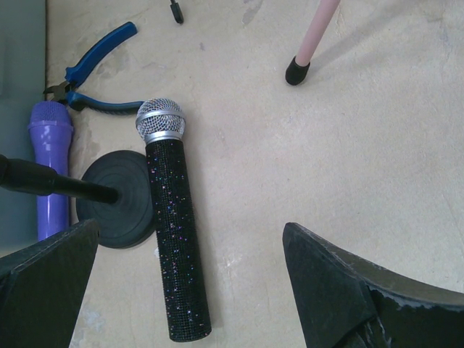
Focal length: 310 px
Carrying the purple plastic microphone located at 51,130 to the cylindrical glitter-black microphone located at 159,121 means a horizontal move to the right in the frame.
In image coordinates, the gripper lies on the following side of the round-base mic stand located at 110,191: right.
The purple plastic microphone located at 51,130 is the target; the vertical direction the round-base mic stand located at 110,191 needs to travel in the image is up.
In image terms, the vertical direction the cylindrical glitter-black microphone located at 159,121 must move to reach the round-base mic stand located at 110,191 is down.
